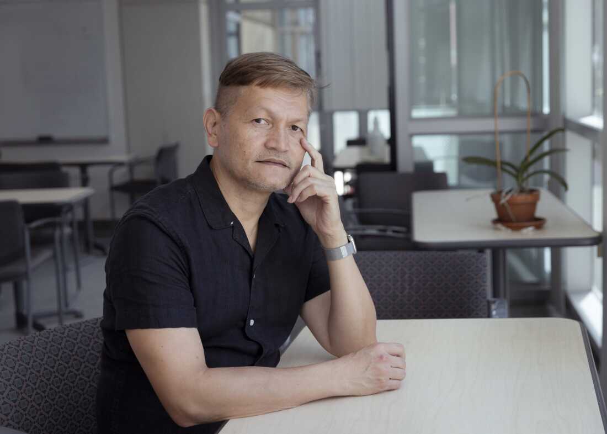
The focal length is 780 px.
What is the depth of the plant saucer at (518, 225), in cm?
292.4
